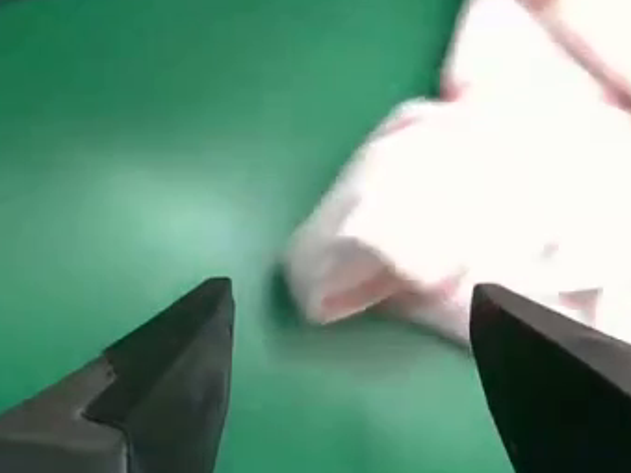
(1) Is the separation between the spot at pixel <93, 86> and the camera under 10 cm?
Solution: Nope
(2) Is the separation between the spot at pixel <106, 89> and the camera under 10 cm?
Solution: Nope
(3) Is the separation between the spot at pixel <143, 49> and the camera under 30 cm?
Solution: Yep
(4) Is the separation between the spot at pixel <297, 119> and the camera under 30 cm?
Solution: Yep
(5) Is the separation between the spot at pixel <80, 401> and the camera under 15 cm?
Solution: Yep
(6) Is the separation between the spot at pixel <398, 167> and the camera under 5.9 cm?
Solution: Nope
